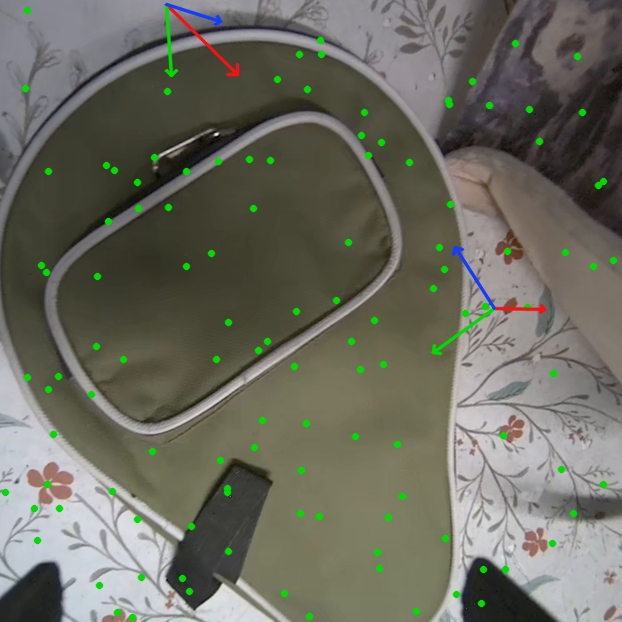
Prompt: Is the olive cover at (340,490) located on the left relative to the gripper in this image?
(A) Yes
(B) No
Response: (B) No

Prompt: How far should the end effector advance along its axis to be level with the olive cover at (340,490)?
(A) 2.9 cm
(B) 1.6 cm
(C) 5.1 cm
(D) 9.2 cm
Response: (D) 9.2 cm

